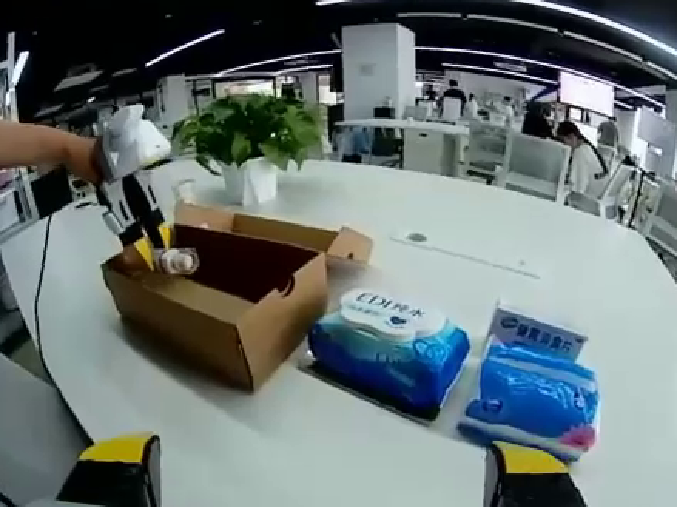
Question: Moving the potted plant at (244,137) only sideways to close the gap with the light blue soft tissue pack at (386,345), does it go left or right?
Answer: Right

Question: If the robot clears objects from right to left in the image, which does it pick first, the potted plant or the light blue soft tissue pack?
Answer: The light blue soft tissue pack

